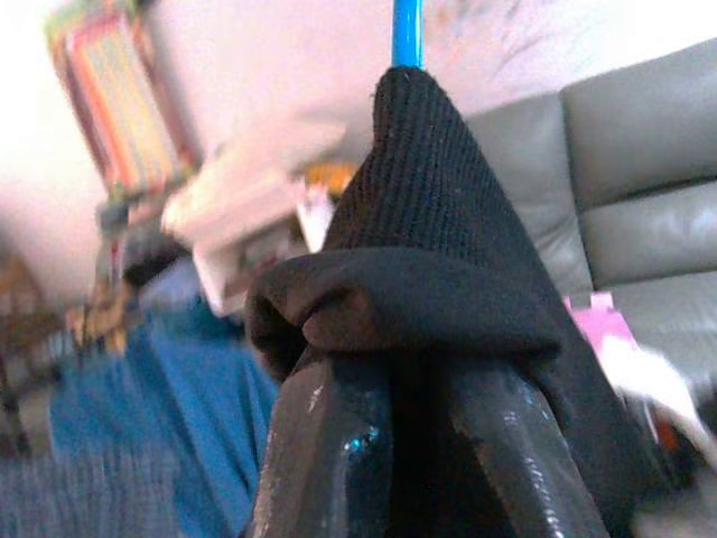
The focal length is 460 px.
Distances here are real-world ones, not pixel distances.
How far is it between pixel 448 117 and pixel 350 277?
0.153 feet

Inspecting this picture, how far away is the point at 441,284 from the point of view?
0.067 meters

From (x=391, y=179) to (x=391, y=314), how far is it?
0.102 feet

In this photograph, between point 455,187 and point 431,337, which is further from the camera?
point 455,187

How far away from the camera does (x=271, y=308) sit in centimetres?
8.6

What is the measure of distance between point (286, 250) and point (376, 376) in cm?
119.1

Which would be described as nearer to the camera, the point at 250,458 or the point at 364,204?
the point at 364,204

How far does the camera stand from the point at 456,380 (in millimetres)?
61

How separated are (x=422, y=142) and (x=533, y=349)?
0.044 meters

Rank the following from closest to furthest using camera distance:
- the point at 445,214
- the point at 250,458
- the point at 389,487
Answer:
1. the point at 389,487
2. the point at 445,214
3. the point at 250,458

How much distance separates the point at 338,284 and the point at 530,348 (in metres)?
0.030

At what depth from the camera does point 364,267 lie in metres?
0.066

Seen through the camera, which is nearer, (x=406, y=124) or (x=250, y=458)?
(x=406, y=124)

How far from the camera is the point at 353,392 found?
0.059 metres

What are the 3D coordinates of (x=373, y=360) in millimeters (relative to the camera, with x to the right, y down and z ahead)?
(2, 13, 63)

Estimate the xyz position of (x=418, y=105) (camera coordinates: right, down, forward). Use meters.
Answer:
(0.012, -0.033, 0.091)

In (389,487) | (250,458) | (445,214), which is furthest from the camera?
(250,458)

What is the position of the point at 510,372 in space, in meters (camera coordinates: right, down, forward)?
(0.021, 0.014, 0.063)

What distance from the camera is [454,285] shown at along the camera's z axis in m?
0.068

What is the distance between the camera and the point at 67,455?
615 millimetres

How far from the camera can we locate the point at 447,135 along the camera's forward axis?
0.298 feet

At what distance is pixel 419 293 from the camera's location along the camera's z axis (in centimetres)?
6.4
